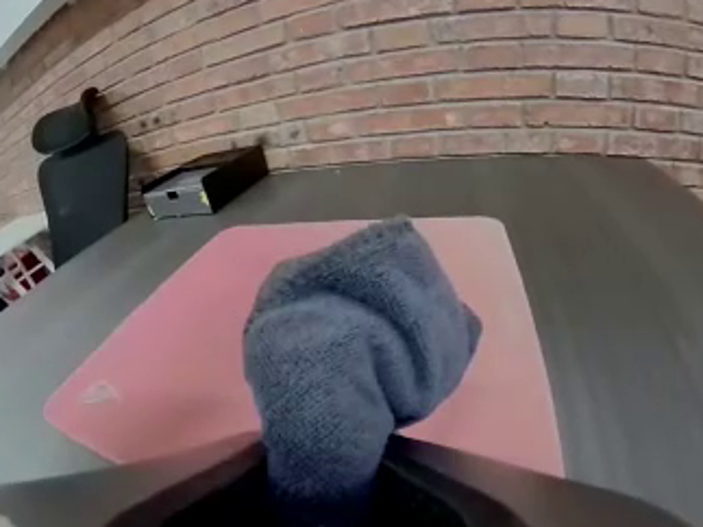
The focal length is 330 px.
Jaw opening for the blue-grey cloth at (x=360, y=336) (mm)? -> ~57 mm.
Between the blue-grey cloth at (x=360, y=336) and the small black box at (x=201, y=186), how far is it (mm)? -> ~627 mm.
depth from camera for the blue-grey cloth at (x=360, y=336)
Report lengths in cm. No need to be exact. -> ~9 cm.
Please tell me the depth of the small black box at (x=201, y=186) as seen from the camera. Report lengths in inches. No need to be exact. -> ~25 in.
